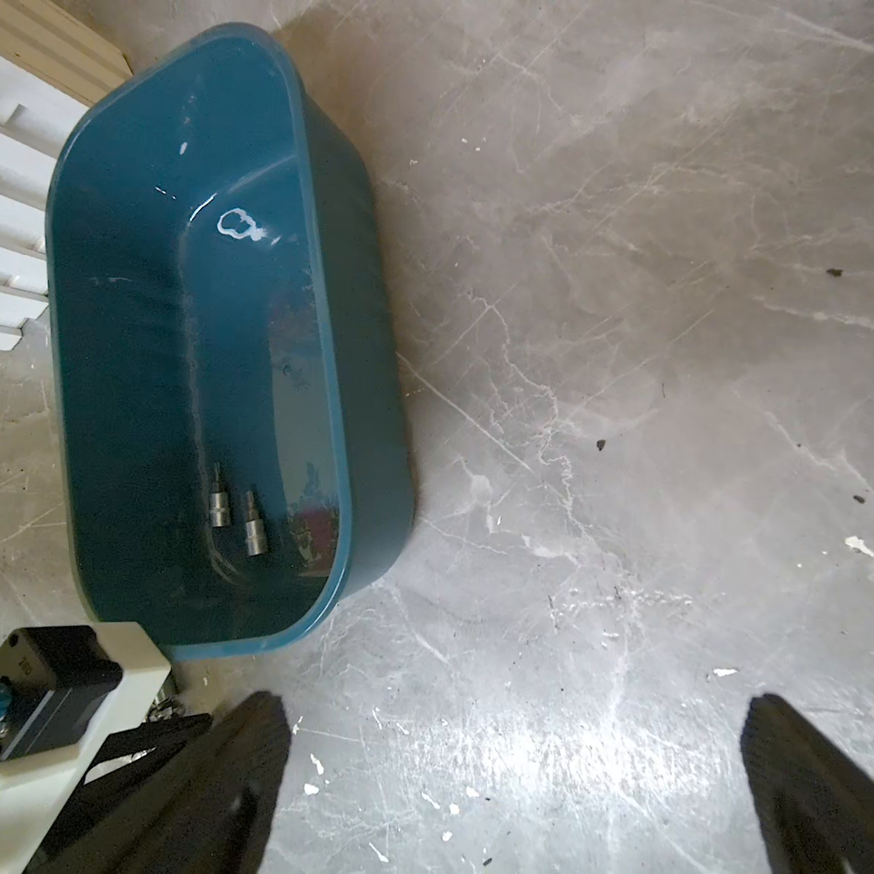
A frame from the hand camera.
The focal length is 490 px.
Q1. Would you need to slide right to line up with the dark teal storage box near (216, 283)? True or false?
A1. False

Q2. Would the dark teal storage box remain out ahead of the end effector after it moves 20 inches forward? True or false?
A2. False

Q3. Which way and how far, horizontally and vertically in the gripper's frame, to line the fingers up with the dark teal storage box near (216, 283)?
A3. 6.8 inches left and 1.3 inches up

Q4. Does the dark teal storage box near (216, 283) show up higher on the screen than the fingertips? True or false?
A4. True

